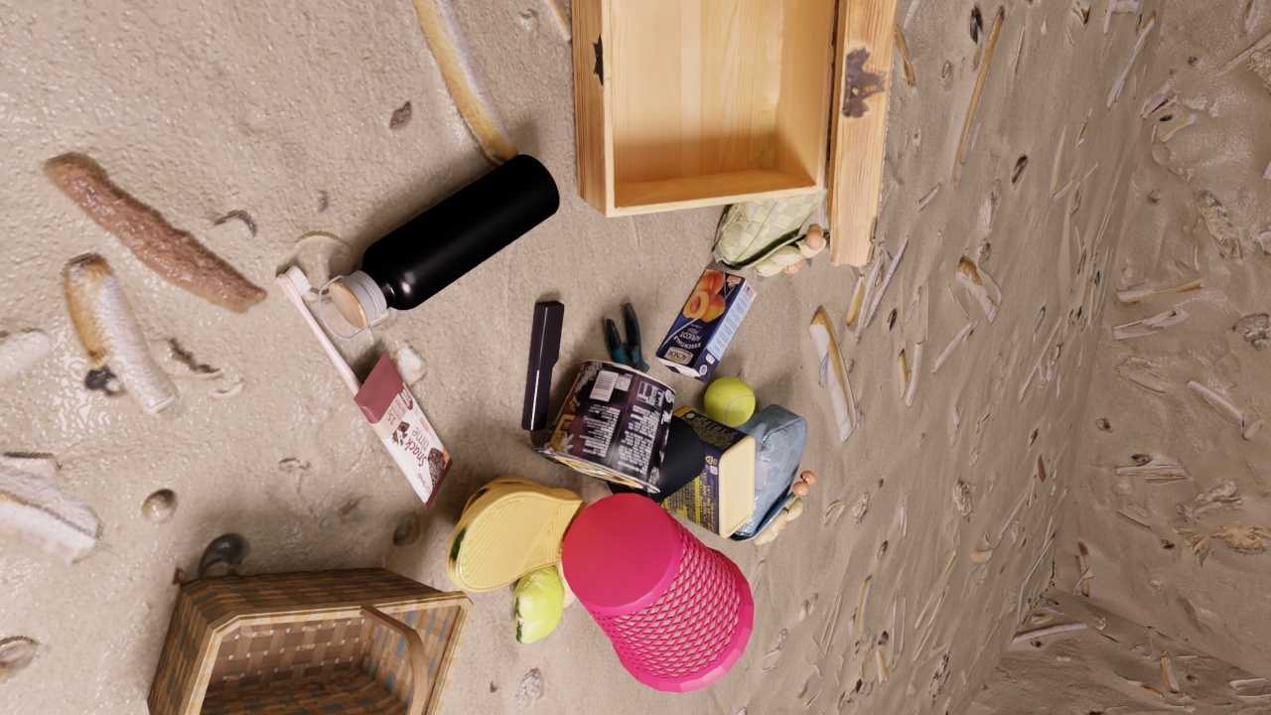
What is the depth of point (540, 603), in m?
1.004
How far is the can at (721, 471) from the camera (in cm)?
114.0
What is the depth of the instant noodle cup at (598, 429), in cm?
95.8
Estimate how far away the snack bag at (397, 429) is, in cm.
81.0
